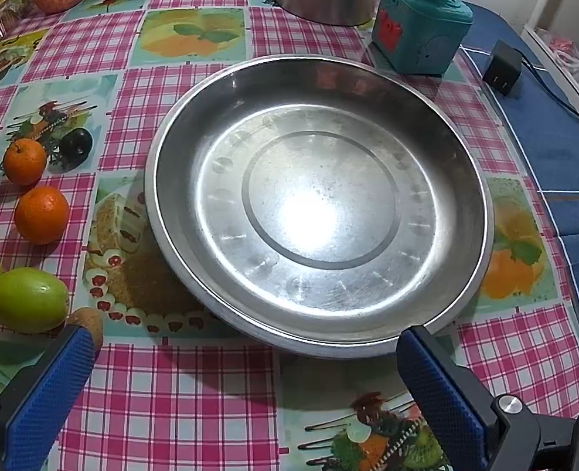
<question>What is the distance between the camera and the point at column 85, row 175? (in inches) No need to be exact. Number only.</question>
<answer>9</answer>
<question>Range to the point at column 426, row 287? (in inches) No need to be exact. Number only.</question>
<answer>9</answer>
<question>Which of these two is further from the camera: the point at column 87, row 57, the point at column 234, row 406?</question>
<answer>point at column 87, row 57</answer>
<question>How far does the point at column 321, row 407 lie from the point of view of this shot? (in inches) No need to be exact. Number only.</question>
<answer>7</answer>
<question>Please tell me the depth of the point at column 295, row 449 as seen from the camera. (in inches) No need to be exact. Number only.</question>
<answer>7</answer>
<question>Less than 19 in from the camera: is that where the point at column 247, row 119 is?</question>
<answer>Yes.</answer>
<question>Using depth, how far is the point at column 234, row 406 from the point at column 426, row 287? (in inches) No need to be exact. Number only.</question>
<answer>5</answer>
